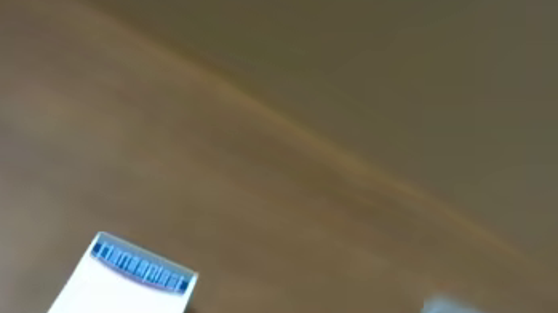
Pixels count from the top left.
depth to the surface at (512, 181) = 24.6in
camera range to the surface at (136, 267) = 15.0in
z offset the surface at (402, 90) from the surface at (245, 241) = 4.0in
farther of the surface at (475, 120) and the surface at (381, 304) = the surface at (475, 120)
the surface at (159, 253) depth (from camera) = 17.5in
